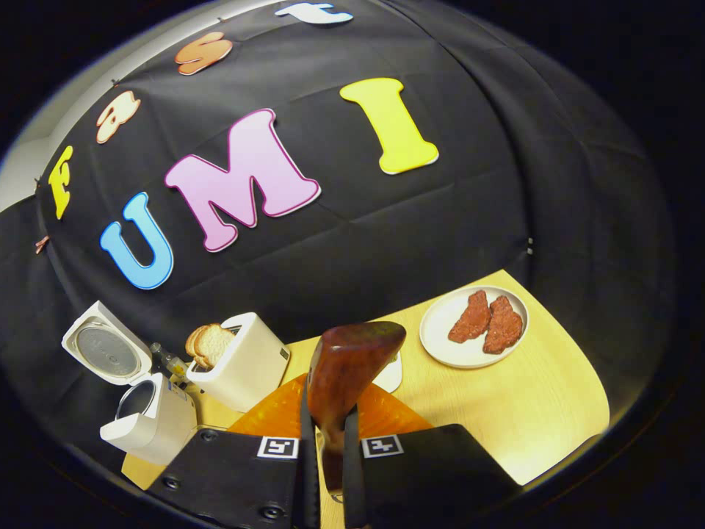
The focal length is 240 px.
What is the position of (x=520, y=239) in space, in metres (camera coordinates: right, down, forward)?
(0.546, -0.095, 0.610)

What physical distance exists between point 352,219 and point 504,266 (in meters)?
0.51

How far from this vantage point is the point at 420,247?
23.22 inches

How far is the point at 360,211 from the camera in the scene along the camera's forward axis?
0.54m

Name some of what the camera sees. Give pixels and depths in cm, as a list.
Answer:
- wooden spoon (344,381): 7.5 cm

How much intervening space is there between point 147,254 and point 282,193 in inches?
19.50

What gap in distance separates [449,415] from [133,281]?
96.5 cm

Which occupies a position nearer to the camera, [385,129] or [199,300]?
[385,129]

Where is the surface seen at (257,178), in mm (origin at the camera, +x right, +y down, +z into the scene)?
(-219, -232, 487)

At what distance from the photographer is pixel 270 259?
0.57 m

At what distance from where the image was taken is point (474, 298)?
1.340 ft

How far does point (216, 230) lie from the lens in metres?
0.53

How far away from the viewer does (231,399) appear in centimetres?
33.5

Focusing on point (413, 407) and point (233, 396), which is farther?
point (233, 396)

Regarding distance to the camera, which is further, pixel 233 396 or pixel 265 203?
pixel 265 203

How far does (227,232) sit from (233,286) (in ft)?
0.59

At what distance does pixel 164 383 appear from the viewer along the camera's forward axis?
13.15 inches

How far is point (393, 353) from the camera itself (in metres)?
0.08
